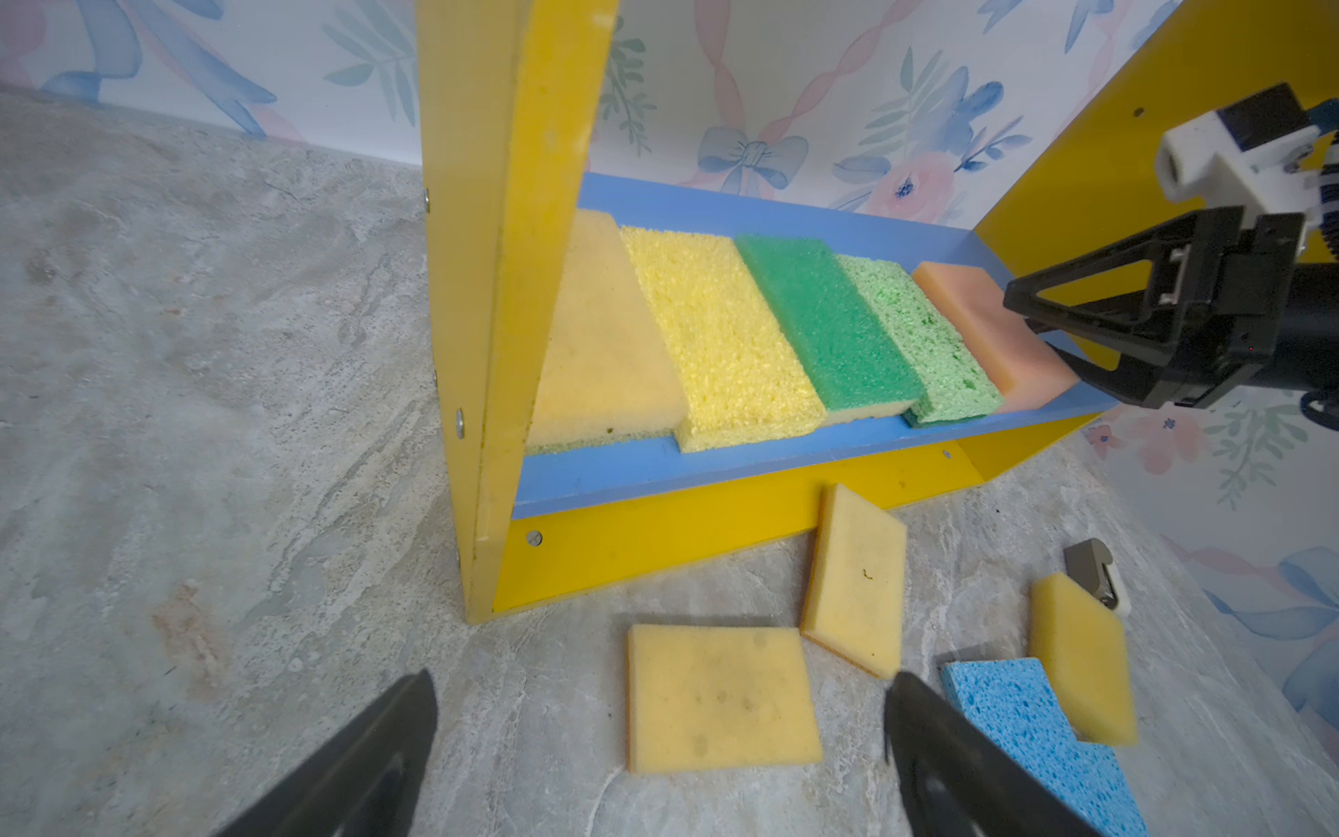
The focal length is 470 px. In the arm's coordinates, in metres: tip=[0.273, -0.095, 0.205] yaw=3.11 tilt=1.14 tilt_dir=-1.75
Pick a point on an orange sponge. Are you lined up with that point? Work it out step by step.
Orange sponge: at (992, 333)
Going straight down, the gripper lands at: (532, 772)
Error right in the picture ~ 0.232 m
Error up in the picture ~ 0.205 m
Picture right, in the arm's axes = (cos(yaw), sin(yaw)) = (cos(3.11), sin(3.11)) = (-1.000, 0.032)
Picture up, in the arm's axes = (-sin(yaw), cos(yaw)) = (-0.032, -1.000)
Move = error right * picture right + error up * picture up = 0.232 * (-1.000, 0.032) + 0.205 * (-0.032, -1.000) = (-0.239, -0.198) m
New position = tip + move = (0.273, -0.095) + (-0.239, -0.198) = (0.034, -0.293) m
Length of the move = sqrt((-0.239)**2 + (-0.198)**2) = 0.310 m
Lined up (within 0.02 m)? 0.310 >= 0.02, so no
